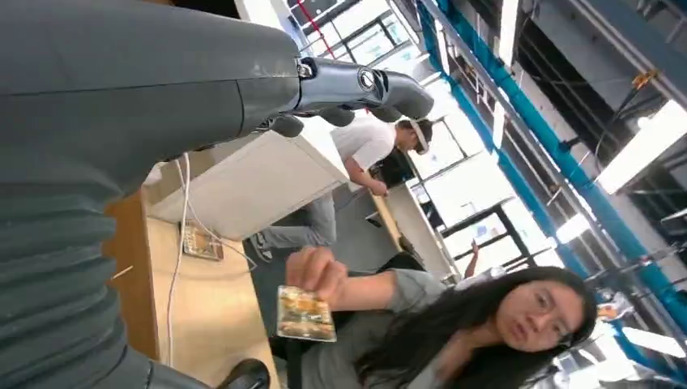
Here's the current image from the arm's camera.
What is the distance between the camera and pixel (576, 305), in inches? Approximately 25.1 in
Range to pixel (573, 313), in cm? Approximately 63.7 cm
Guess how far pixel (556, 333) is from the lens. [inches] Approximately 25.2 in
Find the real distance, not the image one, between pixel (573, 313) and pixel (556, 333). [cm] Approximately 4.8 cm
